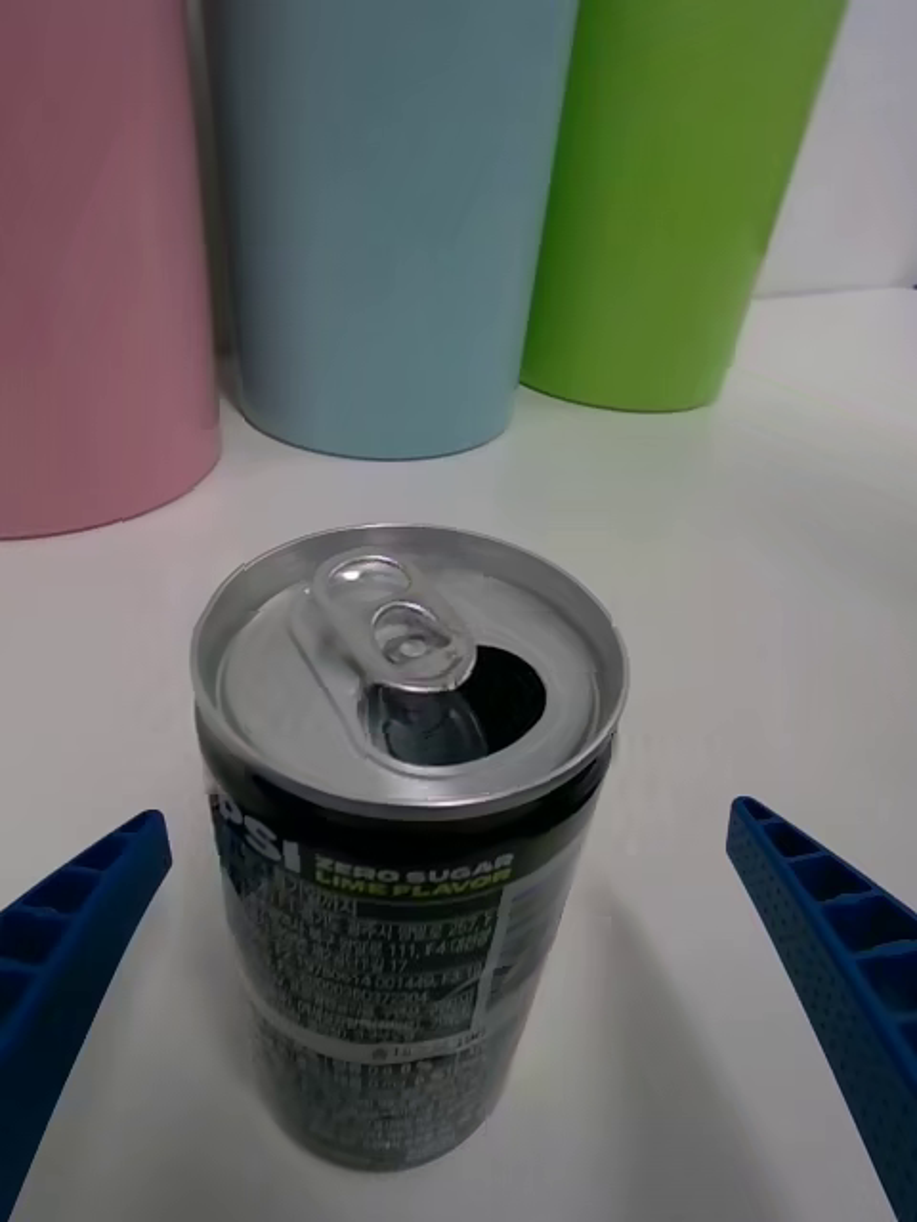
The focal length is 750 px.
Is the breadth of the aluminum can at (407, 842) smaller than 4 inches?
yep
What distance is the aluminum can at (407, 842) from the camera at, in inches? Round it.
3 inches
